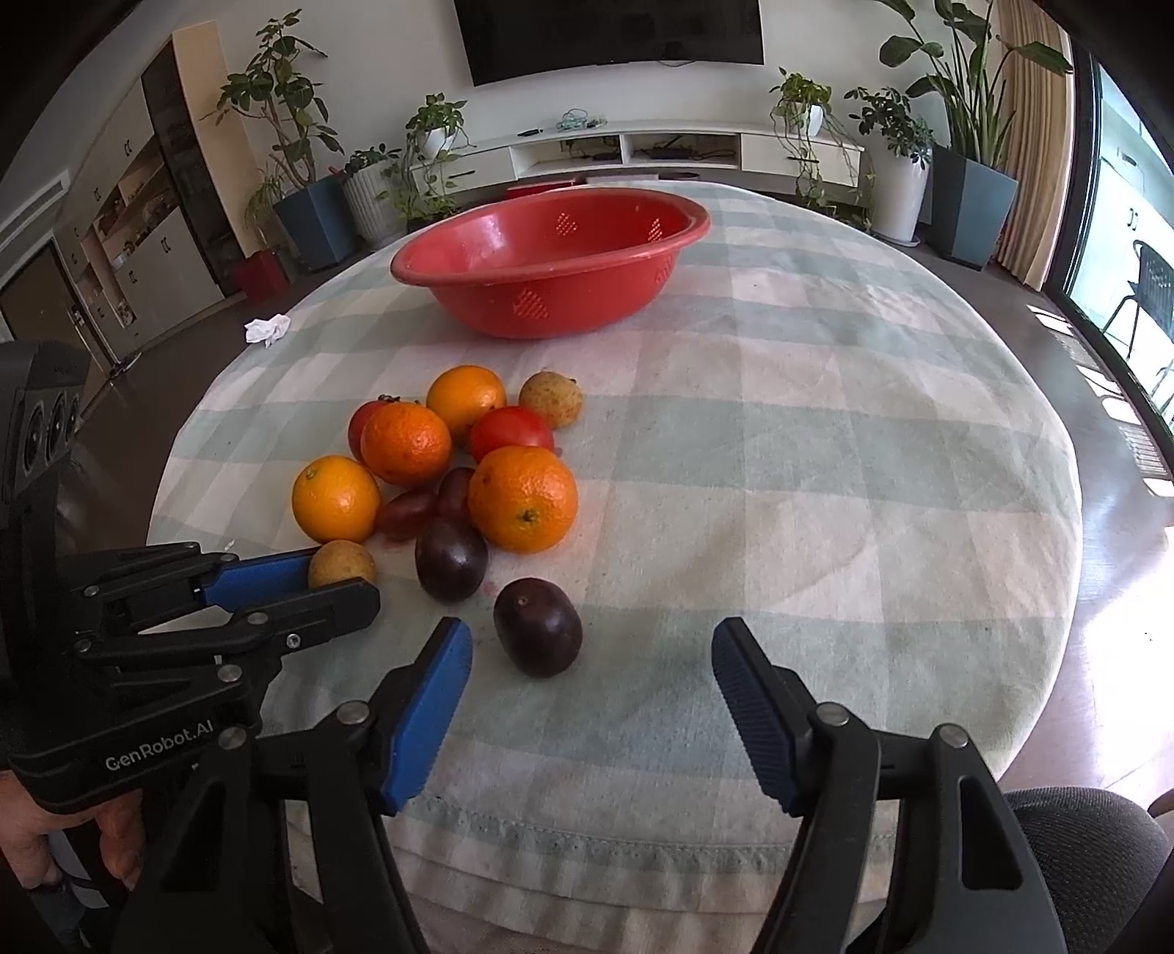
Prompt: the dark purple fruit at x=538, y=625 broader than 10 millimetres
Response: yep

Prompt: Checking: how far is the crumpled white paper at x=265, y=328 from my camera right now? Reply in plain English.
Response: In camera coordinates, the crumpled white paper at x=265, y=328 has a depth of 324 millimetres.

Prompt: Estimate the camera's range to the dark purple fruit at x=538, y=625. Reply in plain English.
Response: The camera is separated from the dark purple fruit at x=538, y=625 by 123 millimetres.

